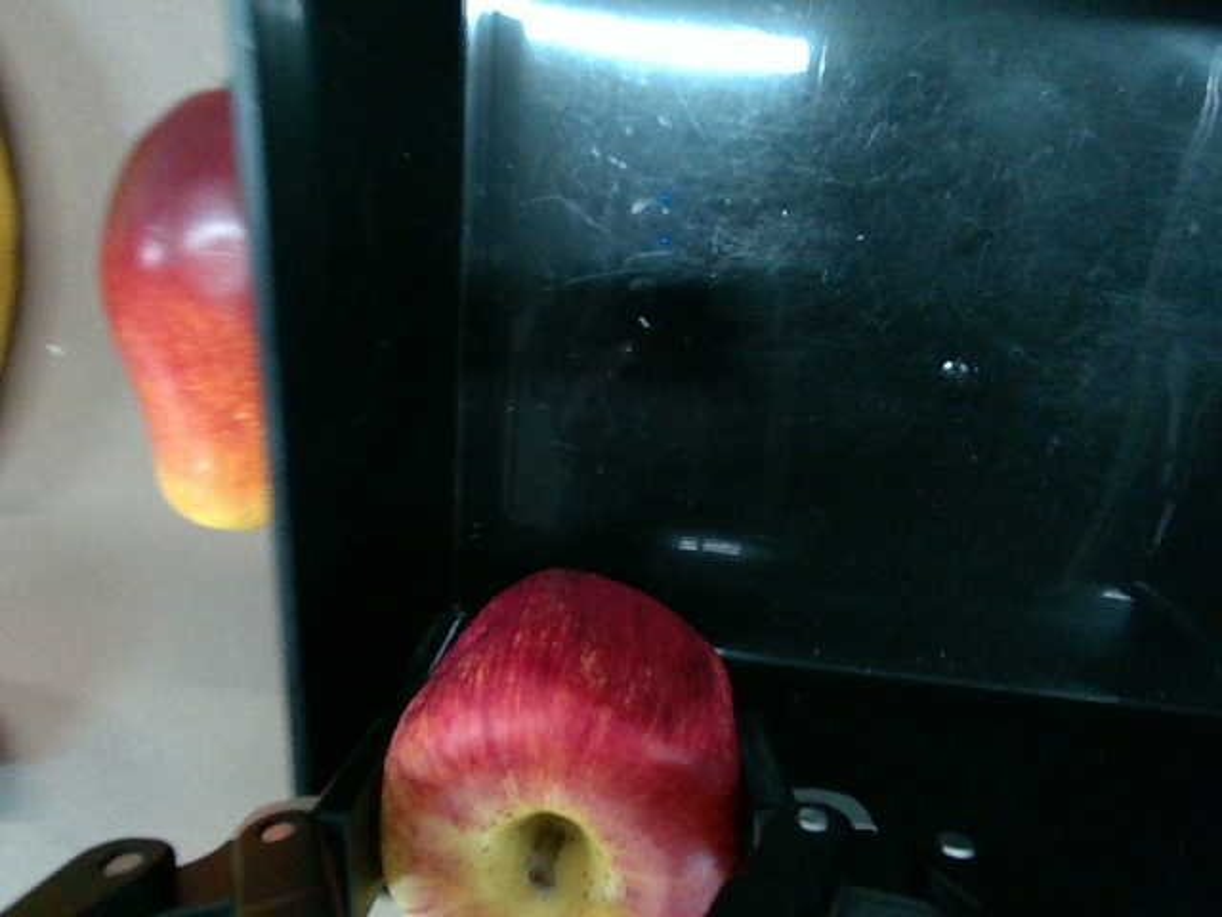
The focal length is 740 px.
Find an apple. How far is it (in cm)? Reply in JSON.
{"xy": [562, 772], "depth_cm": 11.1}
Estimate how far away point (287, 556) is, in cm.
14.4
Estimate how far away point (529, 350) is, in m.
0.225
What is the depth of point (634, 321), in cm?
21.9
